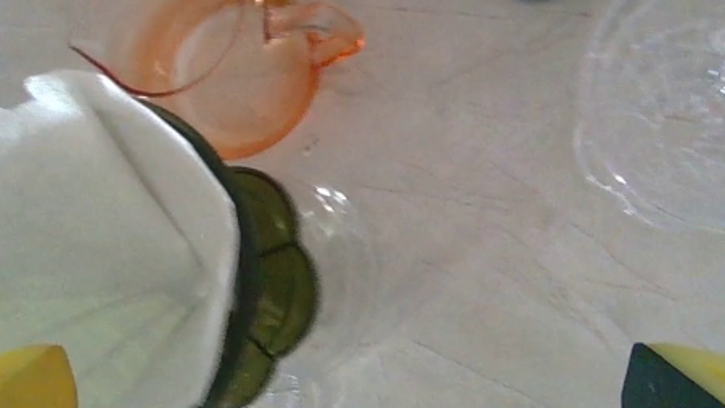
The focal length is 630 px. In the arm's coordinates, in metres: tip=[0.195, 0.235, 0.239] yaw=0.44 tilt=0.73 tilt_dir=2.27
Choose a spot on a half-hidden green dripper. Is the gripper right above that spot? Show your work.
Half-hidden green dripper: pixel (270, 294)
Going straight down, the gripper lands at: (452, 320)
Error right in the picture ≈ -0.058 m
Error up in the picture ≈ 0.013 m
Picture right, in the arm's axes = (cos(yaw), sin(yaw)) = (cos(0.44), sin(0.44)) = (0.905, 0.426)
Picture up, in the arm's axes = (-sin(yaw), cos(yaw)) = (-0.426, 0.905)
Move = error right × picture right + error up × picture up = -0.058 × (0.905, 0.426) + 0.013 × (-0.426, 0.905) = (-0.058, -0.013) m
Target = tip + move = (0.195, 0.235) + (-0.058, -0.013) = (0.137, 0.222) m
Distance to move = √((-0.058)² + (-0.013)²) = 0.059 m
Lined up (within 0.02 m)? 0.059 ≥ 0.02, so no
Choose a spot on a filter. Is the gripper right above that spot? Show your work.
Filter: pixel (74, 249)
Going straight down, the gripper lands at: (452, 320)
Error right in the picture ≈ -0.108 m
Error up in the picture ≈ 0.027 m
Picture right, in the arm's axes = (cos(yaw), sin(yaw)) = (cos(0.44), sin(0.44)) = (0.905, 0.426)
Picture up, in the arm's axes = (-sin(yaw), cos(yaw)) = (-0.426, 0.905)
Move = error right × picture right + error up × picture up = -0.108 × (0.905, 0.426) + 0.027 × (-0.426, 0.905) = (-0.109, -0.022) m
Target = tip + move = (0.195, 0.235) + (-0.109, -0.022) = (0.086, 0.213) m
Distance to move = √((-0.109)² + (-0.022)²) = 0.111 m
Lined up (within 0.02 m)? 0.111 ≥ 0.02, so no
